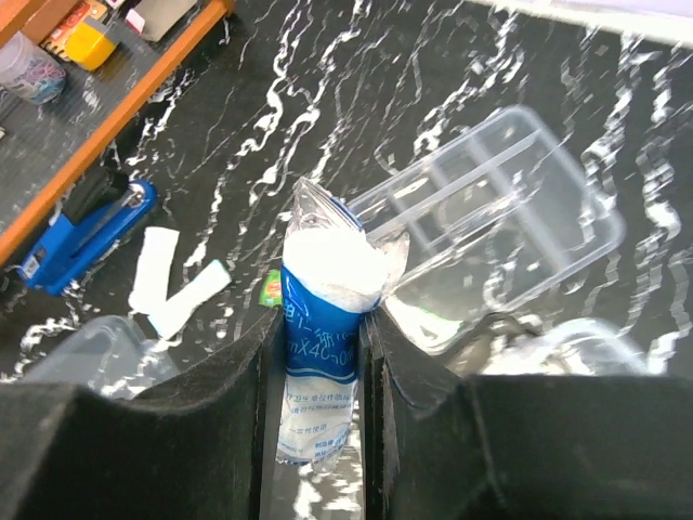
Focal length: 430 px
> For this image, determine the depth of the surface at column 392, row 371. Answer in centimeters. Roughly is fine. Say it as you would aloud.
eight centimetres
> Please report the distance between the lens and the surface at column 564, row 151. Answer in centimeters. Roughly is fine. Say it as you would aloud.
forty centimetres
> Is the camera more than 8 centimetres away from the surface at column 273, row 338? Return a boolean.
true
> checking depth order, the surface at column 218, row 59 or the surface at column 209, row 341 nearer the camera?
the surface at column 209, row 341
> Can you tell if the surface at column 437, row 79 is more than 20 centimetres away from the camera? Return a boolean.
true
> Quick check: how far is the surface at column 392, row 371 from the surface at column 61, row 52 in centimeters? Roughly is fine. Say it as you would aloud.
fifty-nine centimetres
